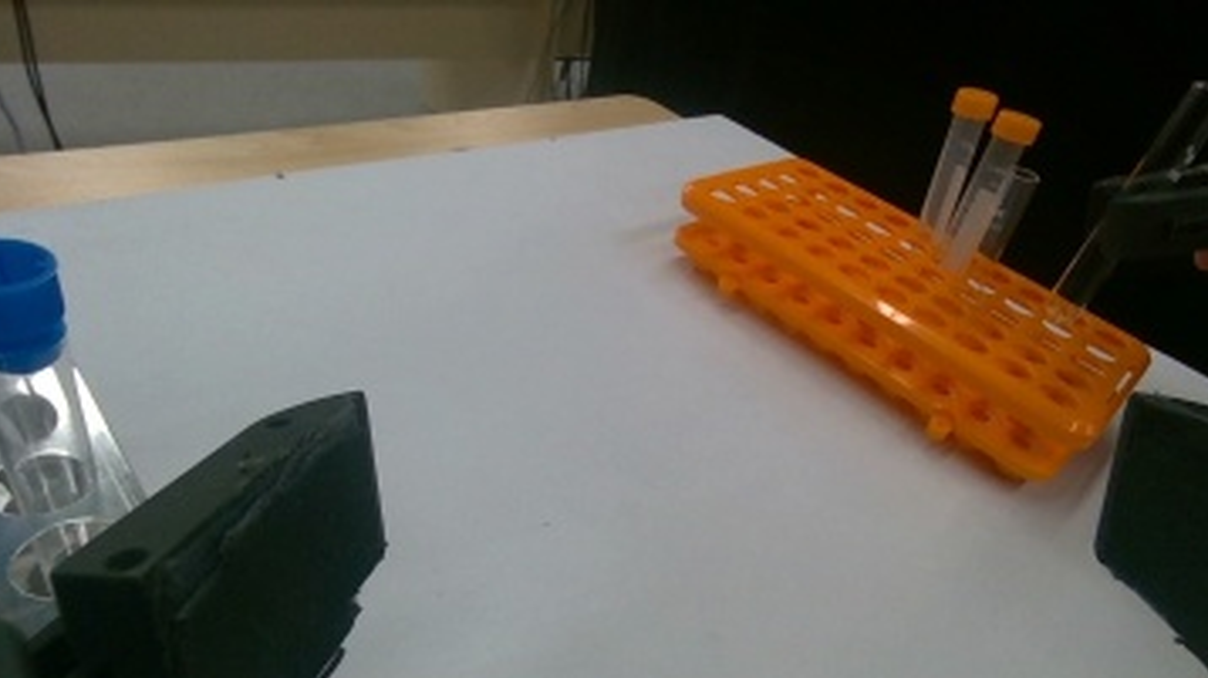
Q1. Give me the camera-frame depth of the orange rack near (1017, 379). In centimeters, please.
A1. 32.9

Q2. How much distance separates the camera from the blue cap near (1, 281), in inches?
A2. 4.9

